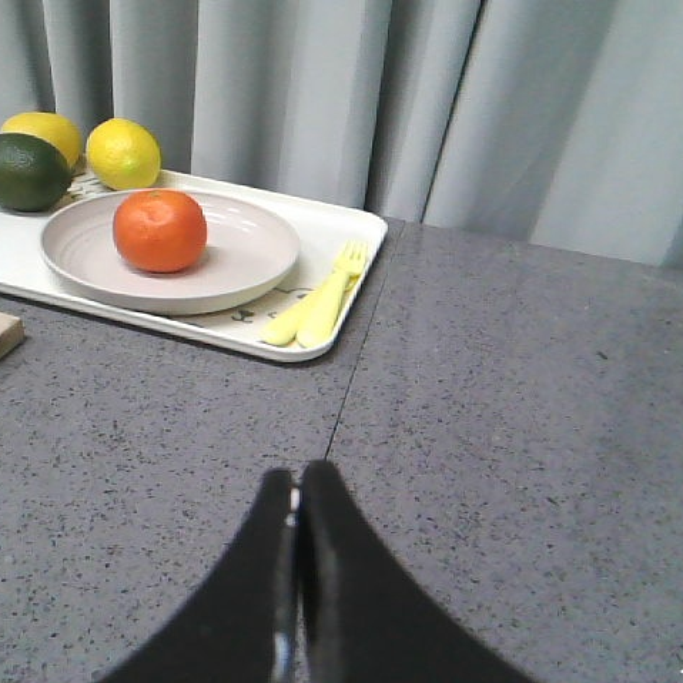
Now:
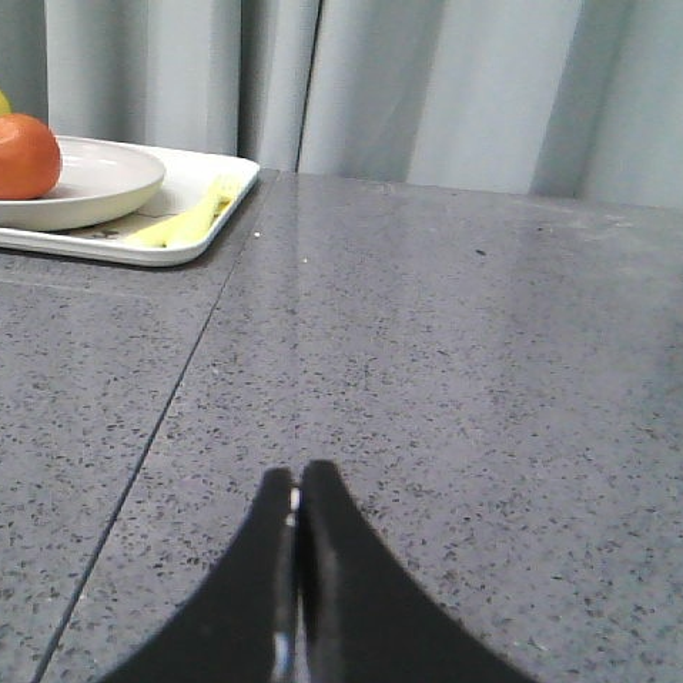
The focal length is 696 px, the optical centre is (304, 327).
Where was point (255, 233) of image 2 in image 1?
[379, 315]
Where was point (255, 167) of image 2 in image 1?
[383, 227]
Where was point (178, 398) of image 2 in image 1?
hidden
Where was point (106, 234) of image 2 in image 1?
[243, 315]
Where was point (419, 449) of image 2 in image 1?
[521, 630]
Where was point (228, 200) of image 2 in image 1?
[356, 275]
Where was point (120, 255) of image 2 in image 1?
[256, 351]
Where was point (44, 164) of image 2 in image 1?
[193, 243]
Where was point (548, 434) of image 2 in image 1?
[646, 623]
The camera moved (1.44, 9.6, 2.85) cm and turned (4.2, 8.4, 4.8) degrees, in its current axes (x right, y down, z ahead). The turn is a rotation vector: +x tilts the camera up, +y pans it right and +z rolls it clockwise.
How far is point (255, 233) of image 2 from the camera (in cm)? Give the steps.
Match in image 1: (379, 315)
Lens distortion: small
With the camera's turn undone = (379, 315) rotated by (-4.2, -8.4, -4.8) degrees = (278, 364)
Shift in y = 364 - 233 = 131 px
Pixels from centre = 364 - 327 = 37 px
Depth = (focal length * move down - pixels from centre * move ahead) / shift = (696 * 9.6 - 37 * 2.85) / 131 = (6681.6 - 105.45) / 131 = 6576.15 / 131 = 50.2 cm
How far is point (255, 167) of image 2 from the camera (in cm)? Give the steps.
Match in image 1: (383, 227)
Lens distortion: small
With the camera's turn undone = (383, 227) rotated by (-4.2, -8.4, -4.8) degrees = (274, 277)
Shift in y = 277 - 167 = 110 px
Pixels from centre = 277 - 327 = -50 px
Depth = (focal length * move down - pixels from centre * move ahead) / shift = (696 * 9.6 - (-50) * 2.85) / 110 = (6681.6 - (-142.5)) / 110 = 6824.1 / 110 = 62.0 cm
